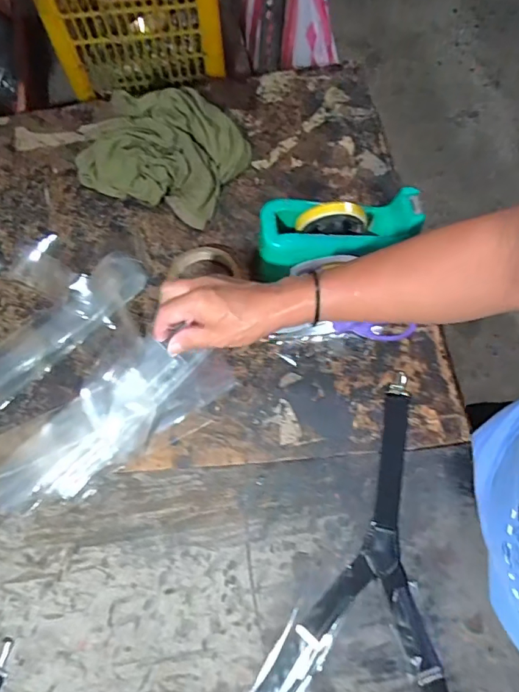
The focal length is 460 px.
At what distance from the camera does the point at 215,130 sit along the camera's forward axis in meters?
0.625

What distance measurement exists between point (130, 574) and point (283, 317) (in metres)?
0.333

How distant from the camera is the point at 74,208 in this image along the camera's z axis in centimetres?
64.8

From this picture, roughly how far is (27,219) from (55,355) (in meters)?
0.213

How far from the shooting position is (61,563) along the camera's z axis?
52.6 cm

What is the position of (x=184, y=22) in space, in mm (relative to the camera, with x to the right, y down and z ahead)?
(-124, -535, 731)

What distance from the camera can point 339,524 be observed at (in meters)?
0.524

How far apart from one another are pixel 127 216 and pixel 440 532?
56.2 centimetres

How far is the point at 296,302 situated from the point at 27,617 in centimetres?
44.4

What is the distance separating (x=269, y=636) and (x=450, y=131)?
5.530 feet

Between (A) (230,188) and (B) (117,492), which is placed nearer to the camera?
(B) (117,492)

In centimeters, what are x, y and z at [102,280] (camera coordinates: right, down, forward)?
(-20.8, -8.9, 60.6)

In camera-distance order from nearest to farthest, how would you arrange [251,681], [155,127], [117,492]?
[251,681] → [117,492] → [155,127]

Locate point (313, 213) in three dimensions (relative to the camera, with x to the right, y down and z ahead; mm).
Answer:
(61, -151, 514)

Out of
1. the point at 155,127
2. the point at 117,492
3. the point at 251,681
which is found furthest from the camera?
the point at 155,127

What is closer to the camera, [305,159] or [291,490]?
[291,490]

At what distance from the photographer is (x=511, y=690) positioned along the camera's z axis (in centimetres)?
47.0

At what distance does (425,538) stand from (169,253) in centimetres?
46.8

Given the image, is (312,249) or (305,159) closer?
(312,249)

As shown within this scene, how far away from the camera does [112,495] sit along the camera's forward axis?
1.784 feet

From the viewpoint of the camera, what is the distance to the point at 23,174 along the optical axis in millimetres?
664

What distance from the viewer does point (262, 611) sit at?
0.504 meters

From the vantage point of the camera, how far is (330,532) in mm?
524
